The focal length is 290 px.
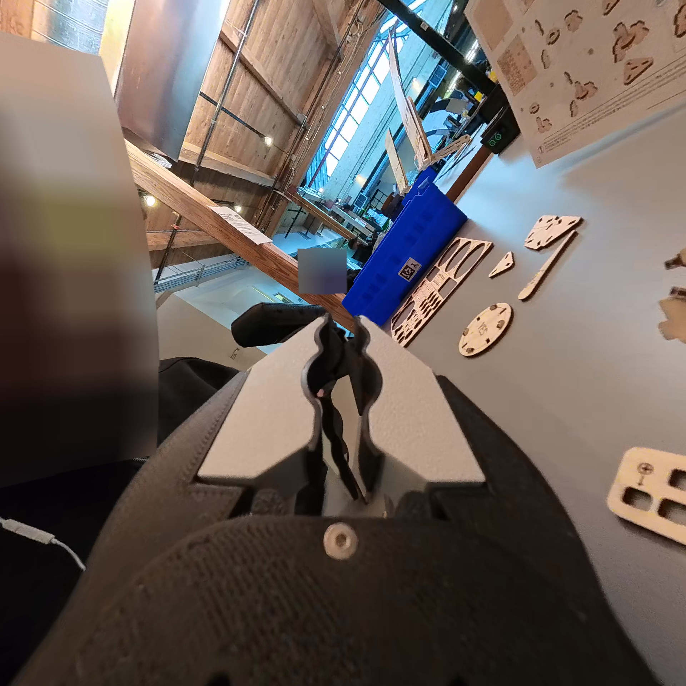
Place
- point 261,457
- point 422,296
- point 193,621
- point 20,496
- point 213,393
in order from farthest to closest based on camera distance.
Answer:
1. point 422,296
2. point 213,393
3. point 20,496
4. point 261,457
5. point 193,621

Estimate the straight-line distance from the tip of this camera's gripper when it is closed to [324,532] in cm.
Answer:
11.2

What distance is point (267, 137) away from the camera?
4917 millimetres

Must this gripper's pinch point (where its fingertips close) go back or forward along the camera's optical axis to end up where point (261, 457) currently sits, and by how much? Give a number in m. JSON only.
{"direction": "back", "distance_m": 0.085}

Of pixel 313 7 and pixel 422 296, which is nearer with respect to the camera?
pixel 422 296

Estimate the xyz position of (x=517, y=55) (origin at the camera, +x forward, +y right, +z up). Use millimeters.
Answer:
(266, 161, 265)

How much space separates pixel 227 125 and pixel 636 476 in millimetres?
5332

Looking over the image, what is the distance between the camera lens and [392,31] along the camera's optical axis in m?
1.05

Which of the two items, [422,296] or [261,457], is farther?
[422,296]

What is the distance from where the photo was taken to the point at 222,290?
4.93 meters

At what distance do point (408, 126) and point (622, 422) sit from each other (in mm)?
1482

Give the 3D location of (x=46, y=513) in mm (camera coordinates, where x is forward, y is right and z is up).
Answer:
(245, -252, -145)

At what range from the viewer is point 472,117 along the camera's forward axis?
134.65 inches

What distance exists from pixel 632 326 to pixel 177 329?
4.78 meters

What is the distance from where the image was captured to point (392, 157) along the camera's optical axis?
2342 mm

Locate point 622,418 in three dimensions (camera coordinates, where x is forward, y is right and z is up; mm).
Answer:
(112, 109, -29)

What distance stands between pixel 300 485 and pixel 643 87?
1.092 ft

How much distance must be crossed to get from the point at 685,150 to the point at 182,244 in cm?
512.6

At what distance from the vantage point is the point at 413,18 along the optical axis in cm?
125.6

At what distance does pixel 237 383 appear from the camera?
90 millimetres

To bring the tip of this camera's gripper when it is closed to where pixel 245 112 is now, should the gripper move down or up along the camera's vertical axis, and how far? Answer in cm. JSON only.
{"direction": "up", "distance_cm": 336.2}

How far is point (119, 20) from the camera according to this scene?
1778mm

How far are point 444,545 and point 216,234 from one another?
2.41m

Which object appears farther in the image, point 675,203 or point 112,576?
point 675,203

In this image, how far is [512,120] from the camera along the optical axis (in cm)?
56.1

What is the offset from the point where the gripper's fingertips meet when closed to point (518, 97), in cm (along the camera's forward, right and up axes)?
(13.9, 17.8, 23.4)

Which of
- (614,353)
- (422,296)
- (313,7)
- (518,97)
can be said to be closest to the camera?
(614,353)
